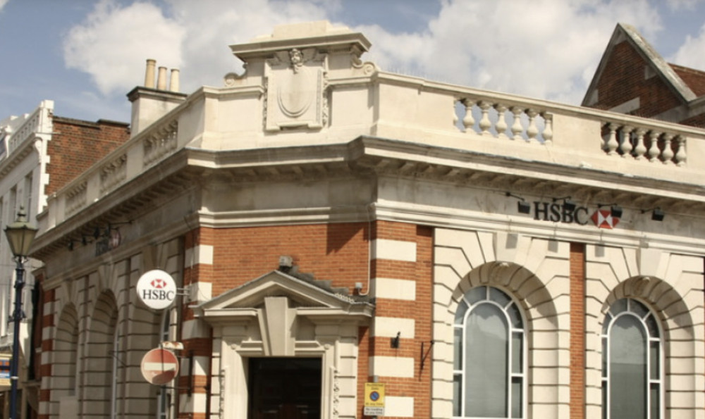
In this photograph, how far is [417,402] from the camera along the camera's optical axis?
2005 centimetres

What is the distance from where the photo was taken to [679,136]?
76.4 ft

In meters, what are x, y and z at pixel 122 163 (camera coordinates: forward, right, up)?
(26.61, -5.17, 1.03)

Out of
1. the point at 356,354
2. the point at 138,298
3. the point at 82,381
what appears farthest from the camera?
the point at 82,381

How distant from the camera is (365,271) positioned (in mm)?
20328

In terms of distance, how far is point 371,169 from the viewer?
2033 centimetres

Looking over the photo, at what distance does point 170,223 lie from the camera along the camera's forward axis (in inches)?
910

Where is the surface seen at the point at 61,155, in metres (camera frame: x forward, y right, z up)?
(36.41, -8.93, 1.65)

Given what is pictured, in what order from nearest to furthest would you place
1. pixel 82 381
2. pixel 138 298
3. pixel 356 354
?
pixel 356 354
pixel 138 298
pixel 82 381

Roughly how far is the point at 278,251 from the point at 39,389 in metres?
14.4

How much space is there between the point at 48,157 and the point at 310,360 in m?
18.0

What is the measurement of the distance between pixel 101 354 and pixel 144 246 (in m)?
4.46

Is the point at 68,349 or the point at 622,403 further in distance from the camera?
the point at 68,349

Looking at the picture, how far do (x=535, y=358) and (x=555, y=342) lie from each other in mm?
472

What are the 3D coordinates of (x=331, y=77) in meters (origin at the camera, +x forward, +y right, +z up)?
(21.28, -0.37, 2.38)

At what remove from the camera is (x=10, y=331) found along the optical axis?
37.5m

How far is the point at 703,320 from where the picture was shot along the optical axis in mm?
22844

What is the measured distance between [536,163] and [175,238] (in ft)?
23.3

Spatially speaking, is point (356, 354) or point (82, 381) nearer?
point (356, 354)

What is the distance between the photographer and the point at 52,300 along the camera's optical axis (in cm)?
3175

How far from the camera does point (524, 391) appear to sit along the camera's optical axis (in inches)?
846

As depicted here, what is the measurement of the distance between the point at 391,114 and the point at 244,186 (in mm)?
3068
